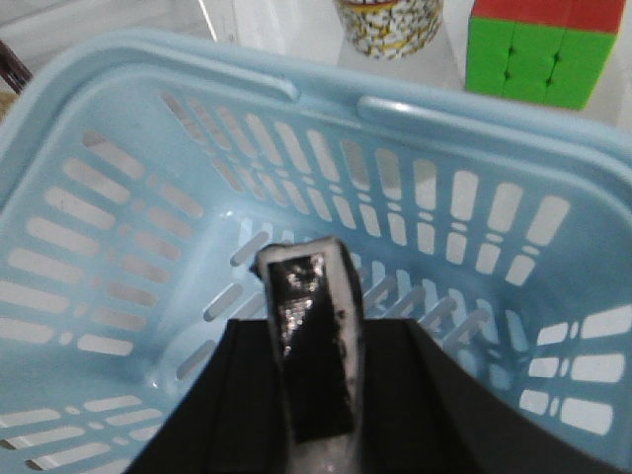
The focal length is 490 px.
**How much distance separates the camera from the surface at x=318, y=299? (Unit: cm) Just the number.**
9.8

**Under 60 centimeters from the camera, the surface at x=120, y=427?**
yes

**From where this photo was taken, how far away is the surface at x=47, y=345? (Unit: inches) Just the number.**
11.5

